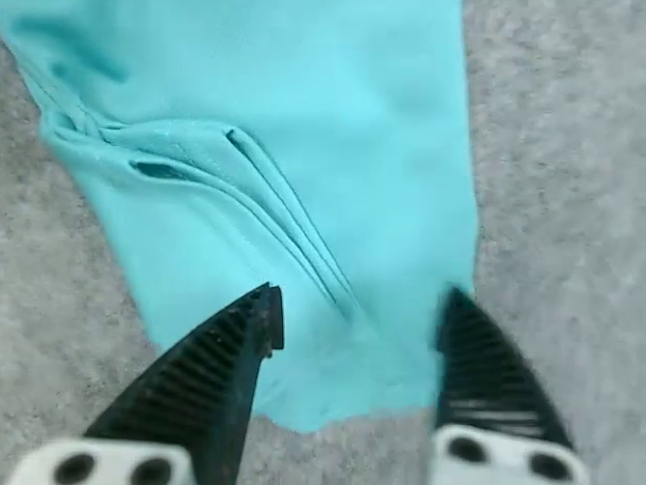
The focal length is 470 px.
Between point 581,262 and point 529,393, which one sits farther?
point 581,262

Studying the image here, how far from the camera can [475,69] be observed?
17.8cm

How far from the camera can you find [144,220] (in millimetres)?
180

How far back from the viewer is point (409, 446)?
24.9cm

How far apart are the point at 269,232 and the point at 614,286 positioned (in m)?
0.158

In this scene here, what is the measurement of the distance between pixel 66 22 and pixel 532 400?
0.176m

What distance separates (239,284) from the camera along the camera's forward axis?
0.629 feet

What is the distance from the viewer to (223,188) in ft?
0.577

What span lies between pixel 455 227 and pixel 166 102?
0.408 ft

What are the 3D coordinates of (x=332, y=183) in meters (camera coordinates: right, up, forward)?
(0.004, 0.024, 0.190)

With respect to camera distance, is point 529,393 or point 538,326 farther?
point 538,326

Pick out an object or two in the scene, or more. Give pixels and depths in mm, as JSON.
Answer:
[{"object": "teal shirt", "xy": [298, 117], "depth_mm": 178}]

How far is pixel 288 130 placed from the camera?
0.590 ft

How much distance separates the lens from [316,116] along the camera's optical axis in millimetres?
178

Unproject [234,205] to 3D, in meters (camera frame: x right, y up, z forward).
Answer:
(-0.034, 0.014, 0.178)

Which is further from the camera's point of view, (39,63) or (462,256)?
(462,256)

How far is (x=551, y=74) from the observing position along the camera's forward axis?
0.180 metres

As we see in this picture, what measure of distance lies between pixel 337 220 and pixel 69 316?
0.395ft
